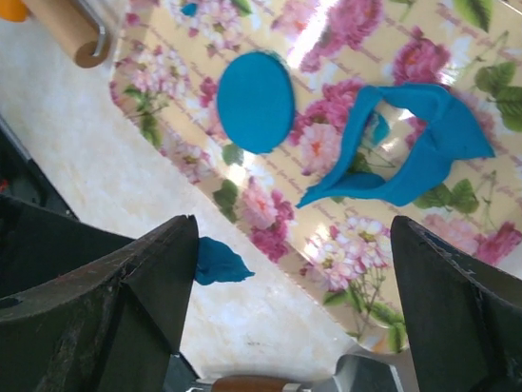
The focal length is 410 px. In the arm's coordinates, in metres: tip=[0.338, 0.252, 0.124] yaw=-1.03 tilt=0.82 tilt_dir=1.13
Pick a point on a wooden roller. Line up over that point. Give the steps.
Wooden roller: pixel (51, 6)
Going straight down, the gripper lands at: (385, 169)
Offset right in the picture ~ -0.282 m
Offset up in the picture ~ 0.107 m
Picture right, in the arm's axes = (cos(yaw), sin(yaw)) = (cos(-1.03), sin(-1.03)) = (0.515, -0.857)
Picture up, in the arm's axes = (-sin(yaw), cos(yaw)) = (0.857, 0.515)
Move = offset right * picture right + offset up * picture up = -0.282 * (0.515, -0.857) + 0.107 * (0.857, 0.515) = (-0.054, 0.297) m
New position = tip + move = (0.338, 0.252) + (-0.054, 0.297) = (0.284, 0.549) m
Distance to move = sqrt((-0.054)**2 + 0.297**2) = 0.302 m
Lined up before moving (within 0.02 m)? 0.302 >= 0.02, so no
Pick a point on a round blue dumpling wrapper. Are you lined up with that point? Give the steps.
Round blue dumpling wrapper: pixel (256, 91)
Going straight down, the gripper lands at: (385, 169)
Offset right in the picture ~ -0.087 m
Offset up in the picture ~ 0.042 m
Picture right, in the arm's axes = (cos(yaw), sin(yaw)) = (cos(-1.03), sin(-1.03)) = (0.515, -0.857)
Picture up, in the arm's axes = (-sin(yaw), cos(yaw)) = (0.857, 0.515)
Move = offset right * picture right + offset up * picture up = -0.087 * (0.515, -0.857) + 0.042 * (0.857, 0.515) = (-0.009, 0.096) m
New position = tip + move = (0.338, 0.252) + (-0.009, 0.096) = (0.329, 0.348) m
Distance to move = sqrt((-0.009)**2 + 0.096**2) = 0.096 m
Lined up (within 0.02 m)? 0.096 >= 0.02, so no
